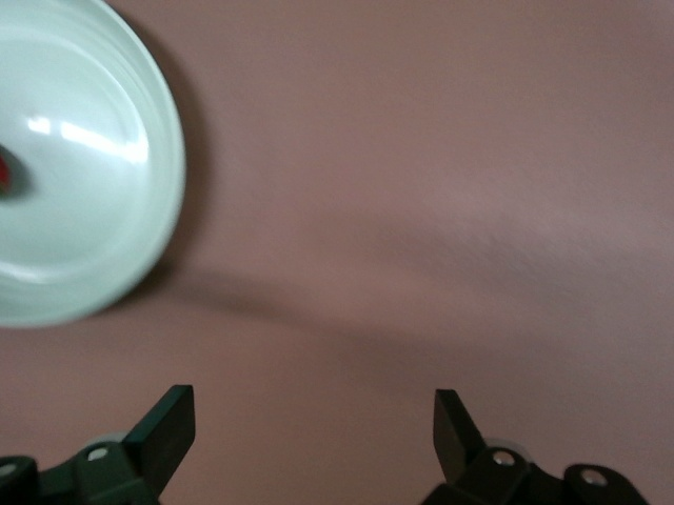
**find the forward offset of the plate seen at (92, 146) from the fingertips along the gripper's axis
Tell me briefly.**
Still 3.5 in.

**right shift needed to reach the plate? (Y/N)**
N.

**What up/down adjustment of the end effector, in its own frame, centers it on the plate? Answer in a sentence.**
Shift 4.8 in up to line up.

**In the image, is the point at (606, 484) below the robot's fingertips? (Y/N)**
Y.

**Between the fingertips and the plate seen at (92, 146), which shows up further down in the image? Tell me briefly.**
In the image, the fingertips appear further down.

